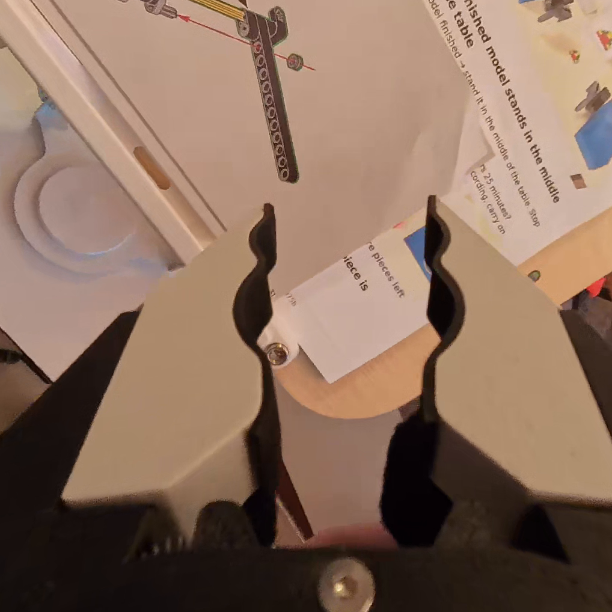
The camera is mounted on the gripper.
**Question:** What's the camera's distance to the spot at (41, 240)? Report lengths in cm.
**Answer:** 32.5 centimetres

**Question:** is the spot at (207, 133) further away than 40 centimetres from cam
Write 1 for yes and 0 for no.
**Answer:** 0

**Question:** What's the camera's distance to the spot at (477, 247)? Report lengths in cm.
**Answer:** 10.8 centimetres

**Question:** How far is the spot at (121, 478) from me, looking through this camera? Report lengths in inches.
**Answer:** 2.7 inches

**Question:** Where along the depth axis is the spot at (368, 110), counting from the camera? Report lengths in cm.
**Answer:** 19.7 centimetres

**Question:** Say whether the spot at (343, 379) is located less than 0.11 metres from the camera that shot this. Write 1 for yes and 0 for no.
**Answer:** 0

